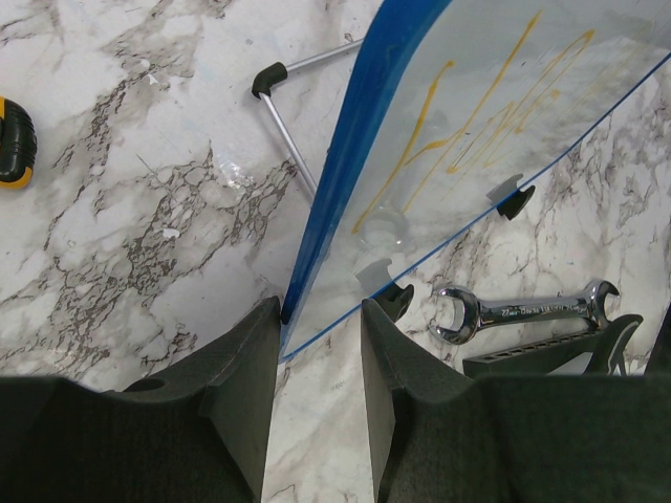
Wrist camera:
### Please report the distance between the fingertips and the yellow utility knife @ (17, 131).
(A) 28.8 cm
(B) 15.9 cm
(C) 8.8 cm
(B) 15.9 cm

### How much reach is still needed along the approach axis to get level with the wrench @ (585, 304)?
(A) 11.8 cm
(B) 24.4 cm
(A) 11.8 cm

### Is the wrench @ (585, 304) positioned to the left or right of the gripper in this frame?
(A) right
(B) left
(A) right

